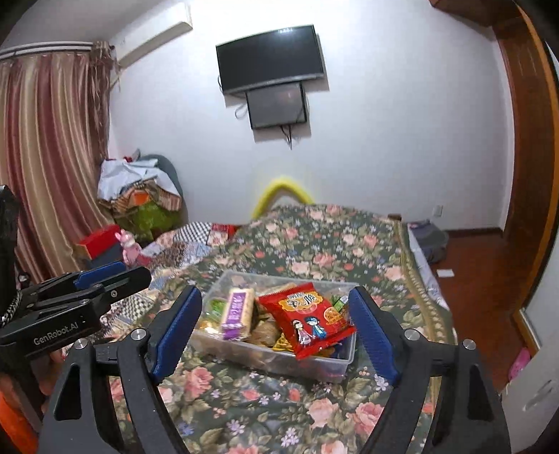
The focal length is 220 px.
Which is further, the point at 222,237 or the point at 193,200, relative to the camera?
the point at 193,200

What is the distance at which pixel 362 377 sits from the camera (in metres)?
0.251

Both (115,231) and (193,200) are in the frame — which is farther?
(193,200)

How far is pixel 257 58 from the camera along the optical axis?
1195mm

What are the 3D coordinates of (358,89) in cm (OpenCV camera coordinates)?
(54.1, -93.9, 123.9)

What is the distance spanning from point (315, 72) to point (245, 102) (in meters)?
0.549

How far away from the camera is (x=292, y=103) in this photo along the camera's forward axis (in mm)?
1303

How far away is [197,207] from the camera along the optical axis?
1851 millimetres

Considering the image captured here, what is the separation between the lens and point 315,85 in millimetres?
1284

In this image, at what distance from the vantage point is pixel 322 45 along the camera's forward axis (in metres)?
1.131

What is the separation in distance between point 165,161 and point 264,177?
882 mm

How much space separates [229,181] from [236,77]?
0.819 meters

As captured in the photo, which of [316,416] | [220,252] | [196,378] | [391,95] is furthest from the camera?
[391,95]

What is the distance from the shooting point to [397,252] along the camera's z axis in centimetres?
58.6

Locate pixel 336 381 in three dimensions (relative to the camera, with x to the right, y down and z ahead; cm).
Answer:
(8.2, 21.7, 25.2)

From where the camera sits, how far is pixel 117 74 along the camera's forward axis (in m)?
1.384

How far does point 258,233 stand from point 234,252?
9.7 cm

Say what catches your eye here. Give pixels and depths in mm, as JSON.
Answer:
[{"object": "red box", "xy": [99, 239], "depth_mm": 922}, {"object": "red snack bag", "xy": [306, 320], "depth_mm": 266}, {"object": "TV", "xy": [269, 58], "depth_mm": 1186}, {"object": "purple label", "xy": [238, 310], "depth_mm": 312}]
